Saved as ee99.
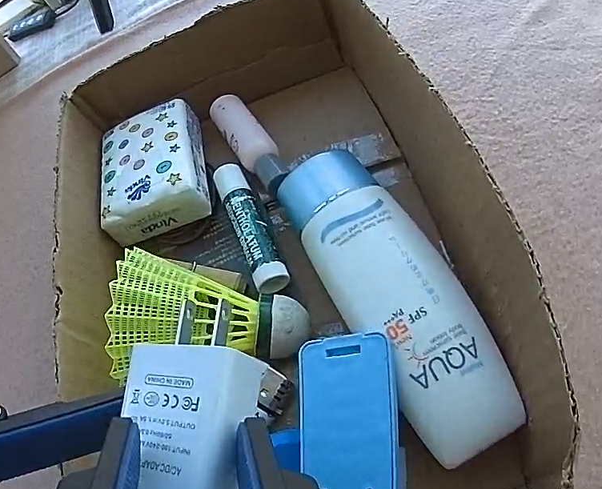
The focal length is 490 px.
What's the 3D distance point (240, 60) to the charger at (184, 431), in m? 0.221 metres
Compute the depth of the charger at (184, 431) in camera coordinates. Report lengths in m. 0.116 metres
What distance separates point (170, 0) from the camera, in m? 0.401 metres
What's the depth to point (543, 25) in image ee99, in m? 0.280 metres
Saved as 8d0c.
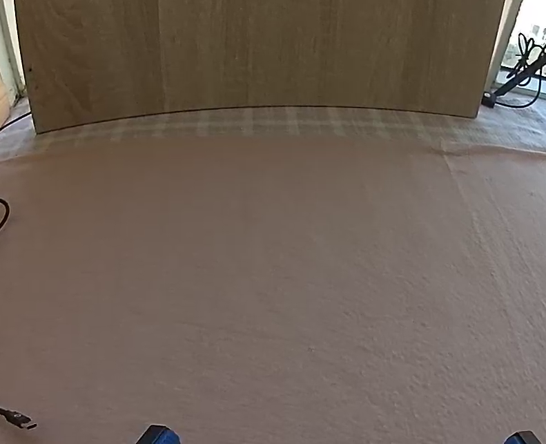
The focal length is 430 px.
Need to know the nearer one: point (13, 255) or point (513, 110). point (13, 255)
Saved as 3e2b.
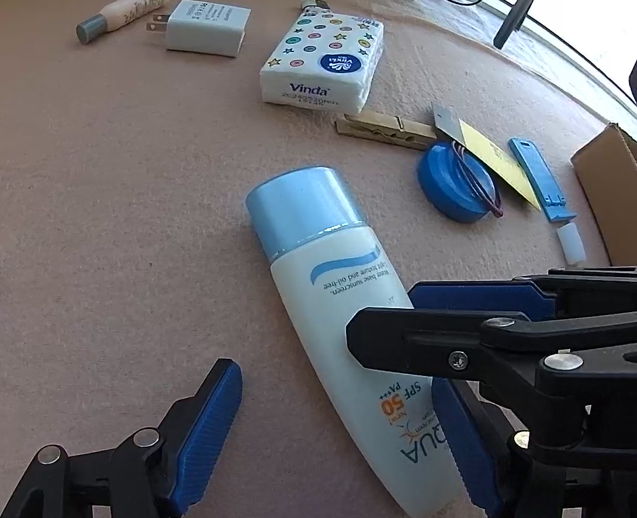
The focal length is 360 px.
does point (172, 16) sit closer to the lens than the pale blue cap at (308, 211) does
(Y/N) N
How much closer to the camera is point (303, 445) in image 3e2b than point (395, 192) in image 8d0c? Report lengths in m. 0.255 metres
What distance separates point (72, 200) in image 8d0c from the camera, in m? 0.377 metres
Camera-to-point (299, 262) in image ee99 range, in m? 0.232 metres
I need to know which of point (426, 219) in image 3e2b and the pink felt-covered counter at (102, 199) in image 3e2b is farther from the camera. point (426, 219) in image 3e2b
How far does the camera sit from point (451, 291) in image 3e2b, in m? 0.130 metres
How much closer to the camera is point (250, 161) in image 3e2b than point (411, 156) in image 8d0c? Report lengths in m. 0.255 metres
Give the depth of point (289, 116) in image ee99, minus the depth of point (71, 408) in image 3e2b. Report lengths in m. 0.183 metres
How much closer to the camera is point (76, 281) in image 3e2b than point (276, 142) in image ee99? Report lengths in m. 0.157 metres
